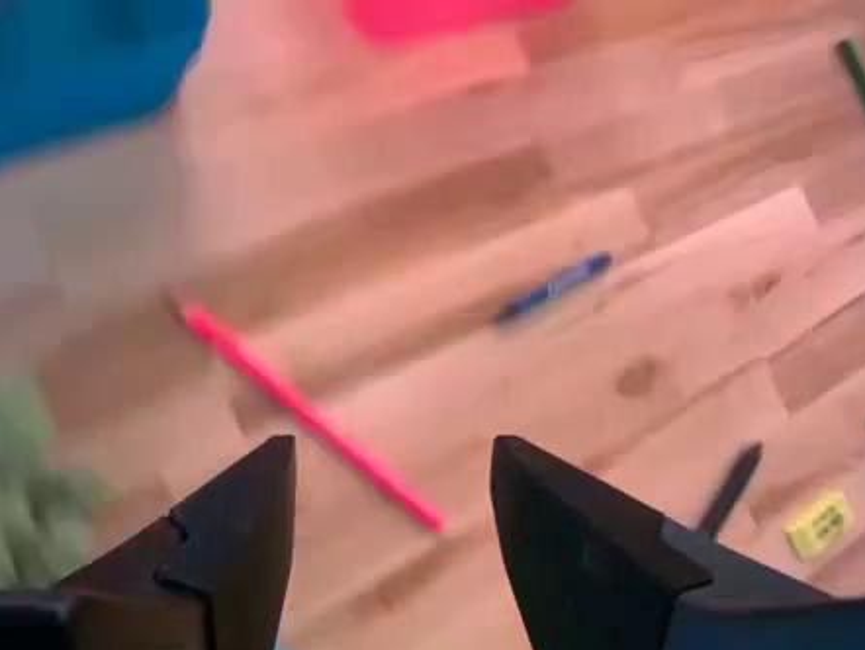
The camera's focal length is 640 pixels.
Operator: Tell me the sideways offset of the pink pencil at (310, 414) relative to the end effector. Answer in a sentence.
Robot: The lateral move that lines the hand up with the pink pencil at (310, 414) is 2.9 cm left.
Operator: What forward advance puts the fingertips level with the pink pencil at (310, 414)? Answer in a sentence.
Robot: The forward offset of the pink pencil at (310, 414) from the gripper's fingertips along the approach axis is 18.4 cm.
